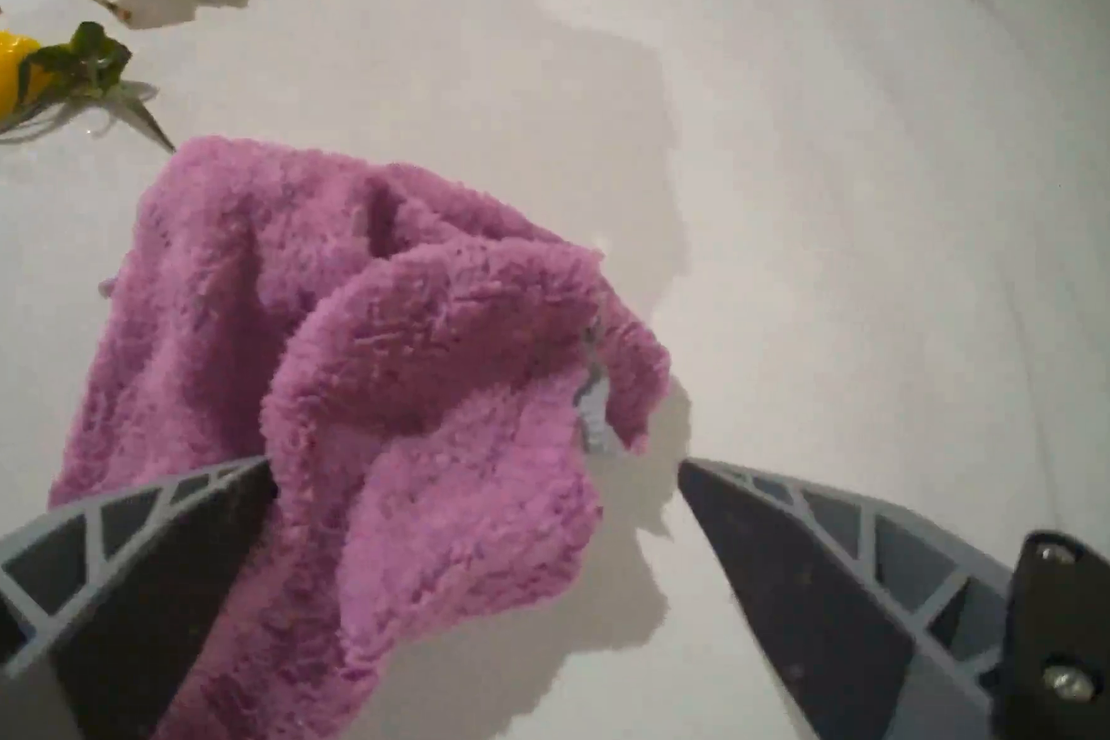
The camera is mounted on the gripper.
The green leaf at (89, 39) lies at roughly 6 in from the camera.
